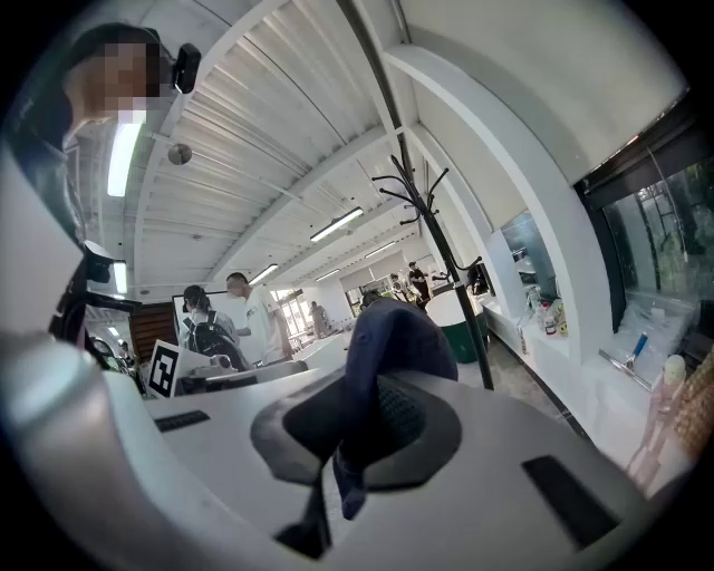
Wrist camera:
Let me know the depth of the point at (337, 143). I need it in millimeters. Maybe 1728 millimeters.
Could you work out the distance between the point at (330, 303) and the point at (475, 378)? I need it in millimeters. About 3991 millimeters apart.
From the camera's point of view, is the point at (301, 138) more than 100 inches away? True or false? False.
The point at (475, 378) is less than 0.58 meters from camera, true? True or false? False.
